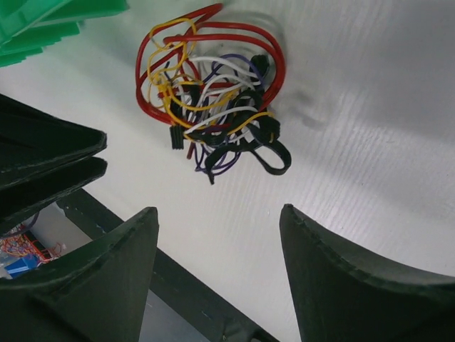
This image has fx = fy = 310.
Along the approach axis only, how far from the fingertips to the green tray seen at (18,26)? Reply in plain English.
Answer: The forward offset of the green tray from the gripper's fingertips along the gripper's pointing direction is 4.5 inches.
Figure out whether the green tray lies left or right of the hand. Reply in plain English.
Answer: To bring the tool in line with the green tray, nudge it left.
